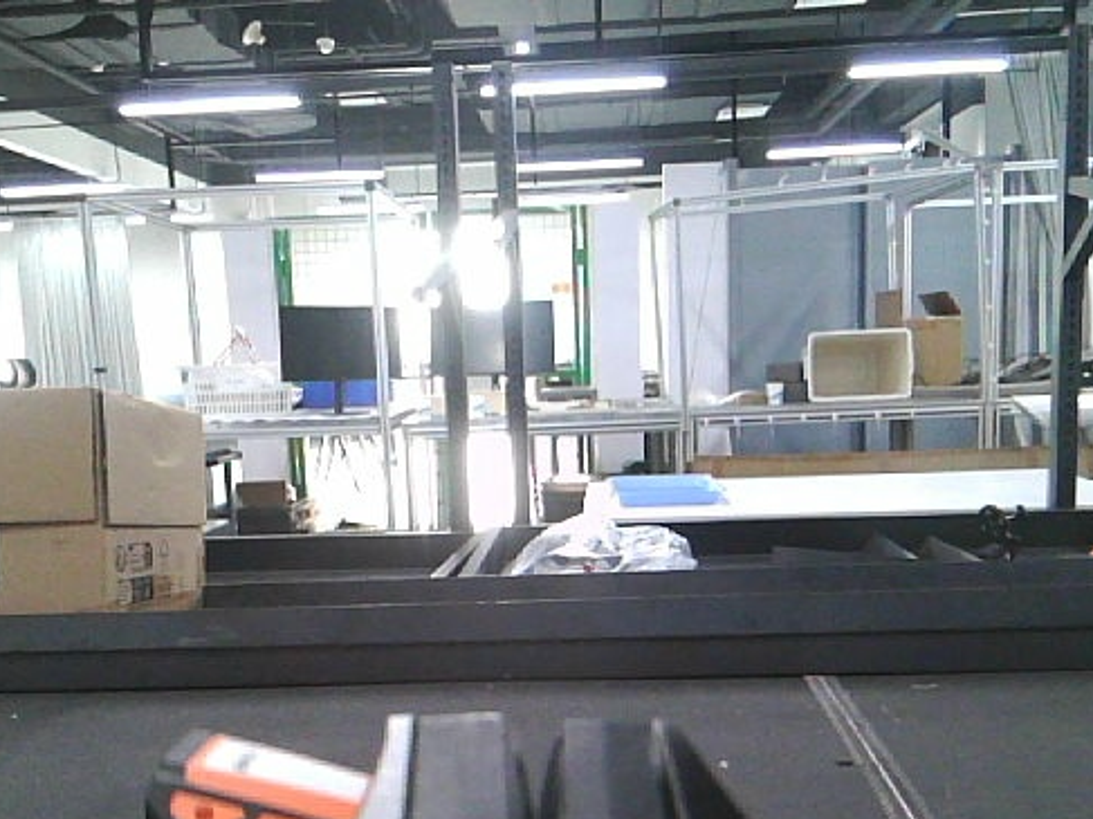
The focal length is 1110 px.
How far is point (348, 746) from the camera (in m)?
0.901
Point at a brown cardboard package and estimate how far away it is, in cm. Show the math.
Position in the image: (39, 499)
Edges: (4, 394), (10, 612)
Size in the image = √((10 − 4)² + (612 − 394)²) = 218 px
Actual size ≈ 21.1 cm
Depth = focal length × actual size ÷ size in the image = 1110 × 21.1 ÷ 218 = 107.4 cm
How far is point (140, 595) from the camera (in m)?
1.159
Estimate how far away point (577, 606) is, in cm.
102.7
